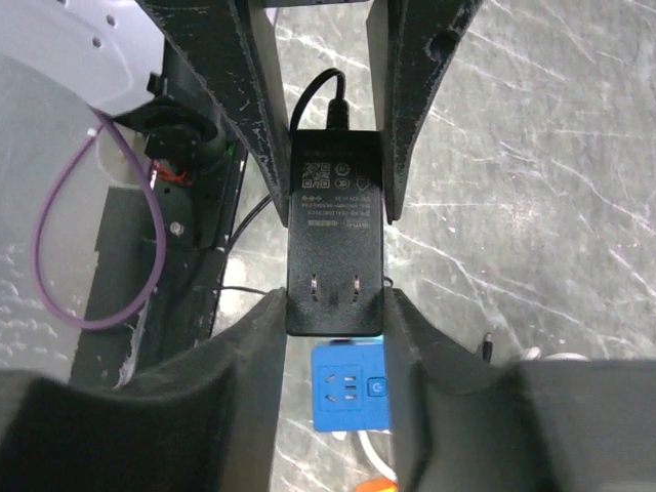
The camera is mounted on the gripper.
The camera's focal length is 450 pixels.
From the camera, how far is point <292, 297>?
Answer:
14.6 centimetres.
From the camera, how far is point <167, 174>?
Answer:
44.0 centimetres.
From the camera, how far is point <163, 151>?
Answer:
36.1 centimetres.
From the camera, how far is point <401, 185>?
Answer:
15.2 centimetres.
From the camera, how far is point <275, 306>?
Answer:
12.5 centimetres.
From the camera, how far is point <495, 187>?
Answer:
43.2 centimetres.
